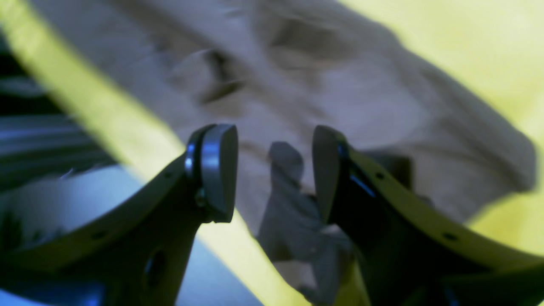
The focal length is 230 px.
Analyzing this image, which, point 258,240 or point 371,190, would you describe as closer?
point 371,190

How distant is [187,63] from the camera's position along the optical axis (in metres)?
0.20

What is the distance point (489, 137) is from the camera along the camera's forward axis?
0.501 feet

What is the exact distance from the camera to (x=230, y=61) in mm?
186

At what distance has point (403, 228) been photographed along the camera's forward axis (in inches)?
2.40

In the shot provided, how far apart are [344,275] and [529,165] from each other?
149 millimetres

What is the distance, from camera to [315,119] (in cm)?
17.8

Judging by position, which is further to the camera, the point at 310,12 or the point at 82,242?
the point at 310,12

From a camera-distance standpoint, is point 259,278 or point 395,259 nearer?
point 395,259

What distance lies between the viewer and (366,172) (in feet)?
0.26

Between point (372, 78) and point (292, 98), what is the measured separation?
0.06 meters

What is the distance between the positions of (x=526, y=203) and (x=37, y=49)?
0.45m

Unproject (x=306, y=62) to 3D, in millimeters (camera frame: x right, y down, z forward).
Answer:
(25, -69, 176)

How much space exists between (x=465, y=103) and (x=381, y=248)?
0.459 ft

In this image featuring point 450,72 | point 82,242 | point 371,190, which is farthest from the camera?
point 450,72

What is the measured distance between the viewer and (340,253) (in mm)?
189

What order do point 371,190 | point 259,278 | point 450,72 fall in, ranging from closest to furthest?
point 371,190 < point 450,72 < point 259,278

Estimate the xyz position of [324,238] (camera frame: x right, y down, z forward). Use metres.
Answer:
(0.042, 0.070, 0.191)

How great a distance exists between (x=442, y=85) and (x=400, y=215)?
0.14 meters

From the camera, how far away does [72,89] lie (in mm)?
235

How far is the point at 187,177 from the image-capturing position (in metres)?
0.08

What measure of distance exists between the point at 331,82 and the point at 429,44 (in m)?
0.07

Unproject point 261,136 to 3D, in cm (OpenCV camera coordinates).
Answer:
(-0.9, -1.4, 19.0)
